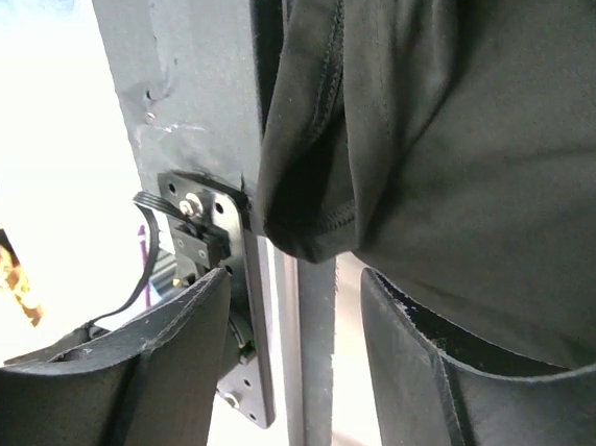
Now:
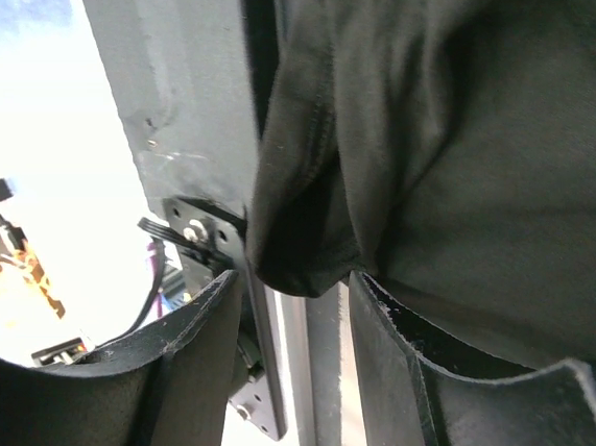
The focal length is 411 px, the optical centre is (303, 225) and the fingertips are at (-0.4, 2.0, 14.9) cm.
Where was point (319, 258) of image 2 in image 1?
[319, 222]
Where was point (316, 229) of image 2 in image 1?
[318, 190]
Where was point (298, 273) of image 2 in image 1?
[298, 237]
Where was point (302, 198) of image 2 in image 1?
[308, 156]
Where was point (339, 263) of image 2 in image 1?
[337, 227]
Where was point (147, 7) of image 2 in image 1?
out of view
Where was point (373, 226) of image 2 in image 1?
[372, 184]
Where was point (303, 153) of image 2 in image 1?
[311, 107]
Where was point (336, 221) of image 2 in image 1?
[337, 182]
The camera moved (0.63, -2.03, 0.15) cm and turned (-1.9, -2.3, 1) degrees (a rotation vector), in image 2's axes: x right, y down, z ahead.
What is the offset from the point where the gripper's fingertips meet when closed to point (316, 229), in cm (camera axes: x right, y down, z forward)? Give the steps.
Match in image 1: (318, 190)
Lens distortion: small
With the camera's turn undone = (318, 190) rotated by (1.9, 2.3, -1) degrees = (334, 176)
Shift in y = 176 - 229 = -53 px
Pixels from centre = 176 - 225 = -49 px
Depth = (focal length * move down - pixels from centre * move ahead) / shift = (411 * (-2.03) - (-49) * 0.15) / (-53) = (-834.33 - (-7.35)) / (-53) = -826.98 / (-53) = 15.6 cm
Right of the camera = (x - centre x) * depth / focal length = (316 - 303) * 15.6 / 411 = 0.5 cm
Down from the camera = (y - centre y) * depth / focal length = (229 - 225) * 15.6 / 411 = 0.2 cm
Offset = (right, down, depth) - fingertips = (0.5, 0.2, 15.6) - (-0.4, 2.0, 14.9) = (0.9, -1.8, 0.7) cm
Between the fingers? no
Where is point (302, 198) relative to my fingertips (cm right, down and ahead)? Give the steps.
Match in image 1: (308, 156)
Lens distortion: small
With the camera's turn undone = (308, 156) rotated by (1.9, 2.3, -1) degrees = (323, 142)
Shift in y = 142 - 198 = -56 px
Pixels from centre = 142 - 225 = -83 px
Depth = (focal length * move down - pixels from centre * move ahead) / shift = (411 * (-2.03) - (-83) * 0.15) / (-56) = (-834.33 - (-12.45)) / (-56) = -821.88 / (-56) = 14.7 cm
Right of the camera = (x - centre x) * depth / focal length = (302 - 303) * 14.7 / 411 = 0.0 cm
Down from the camera = (y - centre y) * depth / focal length = (198 - 225) * 14.7 / 411 = -1.0 cm
Offset = (right, down, depth) - fingertips = (0.0, -1.0, 14.7) - (-0.4, 2.0, 14.9) = (0.4, -3.0, -0.2) cm
Between the fingers? no
